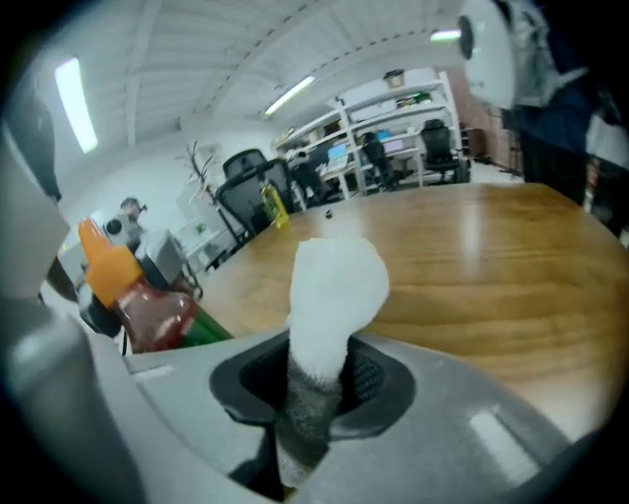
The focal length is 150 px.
The camera sees the cloth @ (329, 301) at a depth of 7 centimetres.
The range from the camera to the surface at (405, 167) is 179 centimetres.
The distance between the lens and the surface at (338, 322) is 7 centimetres.
The camera is separated from the surface at (309, 163) by 203 centimetres.
The estimated depth of the surface at (299, 298) from the camera is 8 centimetres.
From where the picture was taken, the surface at (368, 352) is about 7 centimetres away.
